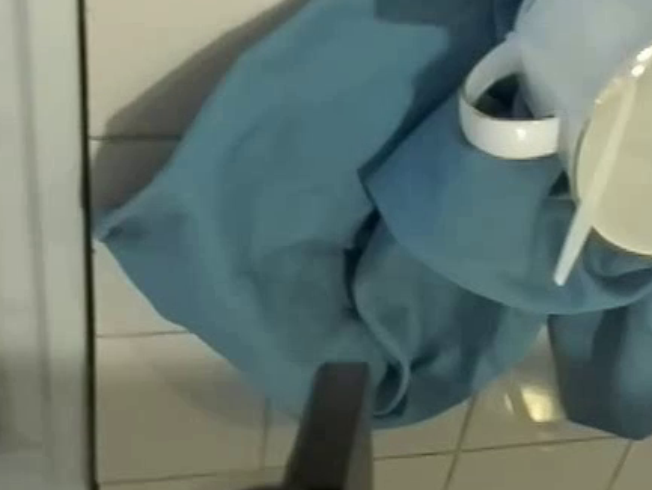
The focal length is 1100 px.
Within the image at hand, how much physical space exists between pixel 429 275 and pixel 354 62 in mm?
124

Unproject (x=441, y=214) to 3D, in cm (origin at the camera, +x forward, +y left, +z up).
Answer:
(41.5, -4.4, 1.1)

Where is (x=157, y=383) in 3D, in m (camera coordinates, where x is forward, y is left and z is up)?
(0.551, 0.080, -0.068)

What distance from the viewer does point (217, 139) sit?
0.405 metres

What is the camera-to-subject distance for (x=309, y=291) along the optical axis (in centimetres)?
47.9

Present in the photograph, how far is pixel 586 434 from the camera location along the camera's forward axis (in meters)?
0.642

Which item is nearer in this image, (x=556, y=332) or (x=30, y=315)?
(x=30, y=315)

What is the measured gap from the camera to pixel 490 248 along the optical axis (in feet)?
1.393

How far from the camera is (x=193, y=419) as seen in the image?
57.4 cm

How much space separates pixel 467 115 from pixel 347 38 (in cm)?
7.4

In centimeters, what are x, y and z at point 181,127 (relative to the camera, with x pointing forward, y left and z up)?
(44.3, 5.5, 4.6)

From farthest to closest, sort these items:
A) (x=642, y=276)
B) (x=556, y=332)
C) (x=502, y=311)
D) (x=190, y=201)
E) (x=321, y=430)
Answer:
(x=556, y=332) > (x=502, y=311) > (x=642, y=276) > (x=190, y=201) > (x=321, y=430)

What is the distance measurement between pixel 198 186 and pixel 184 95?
4.3 cm

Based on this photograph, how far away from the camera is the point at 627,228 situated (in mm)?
361

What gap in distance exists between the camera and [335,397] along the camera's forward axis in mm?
144

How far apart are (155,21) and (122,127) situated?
0.163 ft

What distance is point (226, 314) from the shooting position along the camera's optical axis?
1.479 feet

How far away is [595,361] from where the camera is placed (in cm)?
55.0

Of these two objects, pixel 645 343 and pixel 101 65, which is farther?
pixel 645 343

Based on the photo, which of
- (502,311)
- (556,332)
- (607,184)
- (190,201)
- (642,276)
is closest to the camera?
(607,184)

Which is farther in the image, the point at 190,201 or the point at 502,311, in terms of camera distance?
the point at 502,311

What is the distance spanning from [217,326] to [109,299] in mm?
71

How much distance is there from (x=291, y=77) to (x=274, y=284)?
0.095 metres
